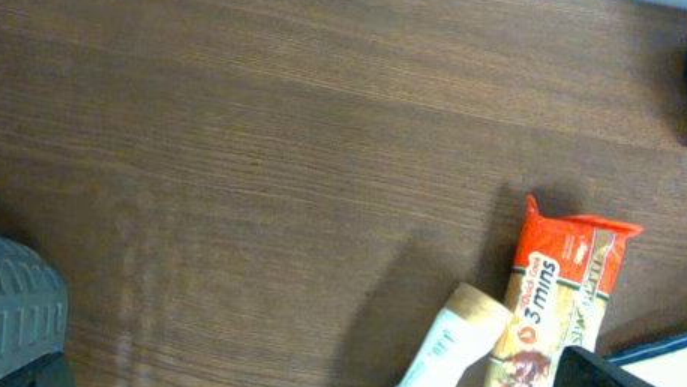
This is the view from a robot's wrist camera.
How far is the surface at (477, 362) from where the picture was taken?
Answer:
It's roughly 16.8 in from the lens.
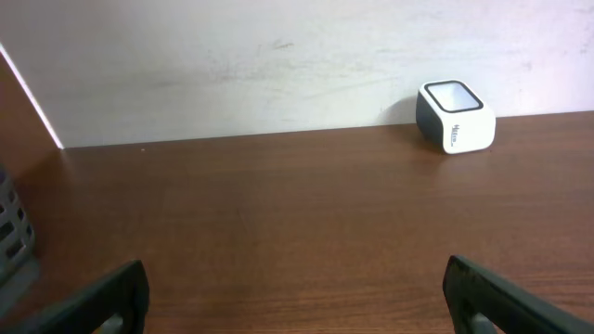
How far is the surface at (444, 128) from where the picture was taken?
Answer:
It's roughly 18.7 in from the lens.
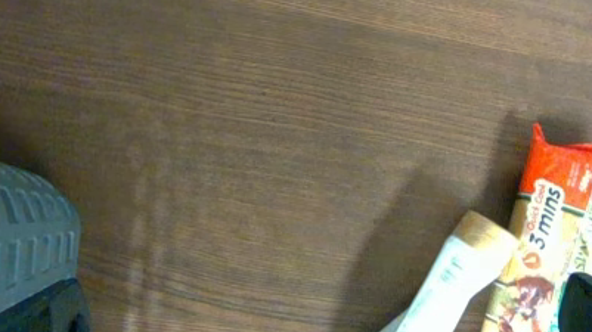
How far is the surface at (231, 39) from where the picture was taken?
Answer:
It's roughly 17.0 in from the lens.
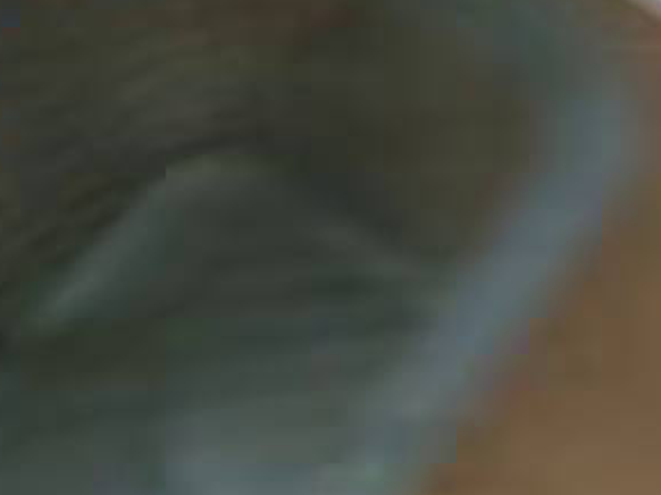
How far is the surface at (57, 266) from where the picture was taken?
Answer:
It's roughly 19.5 in from the lens.
